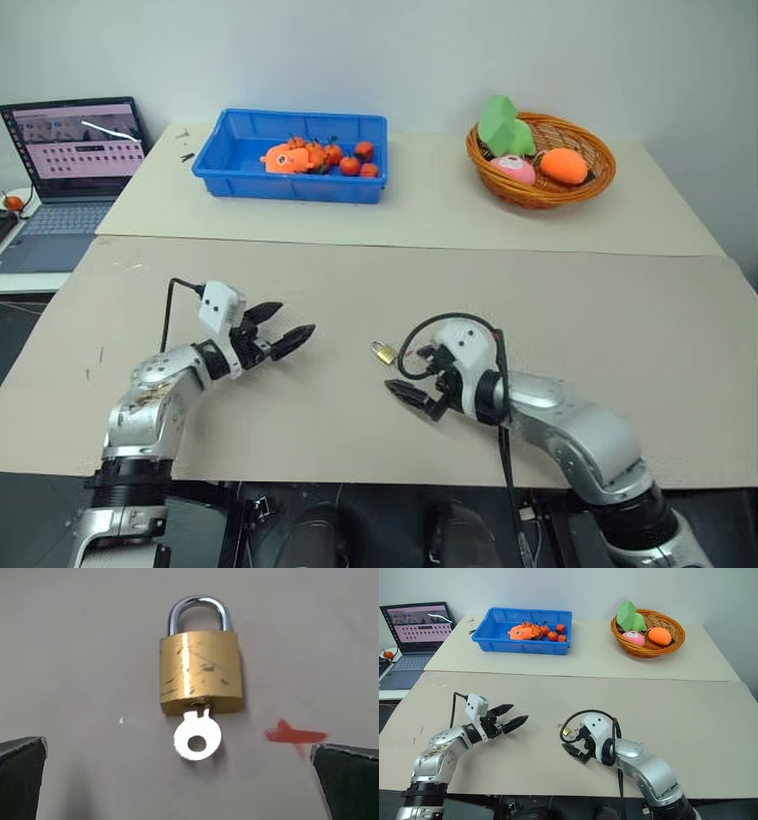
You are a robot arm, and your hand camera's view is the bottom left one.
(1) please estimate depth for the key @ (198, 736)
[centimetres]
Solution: 12.3 centimetres.
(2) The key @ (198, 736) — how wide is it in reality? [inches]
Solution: 0.5 inches.
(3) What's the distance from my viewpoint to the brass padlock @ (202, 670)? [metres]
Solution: 0.122 metres.
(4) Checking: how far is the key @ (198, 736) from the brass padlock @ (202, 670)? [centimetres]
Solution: 1.8 centimetres.
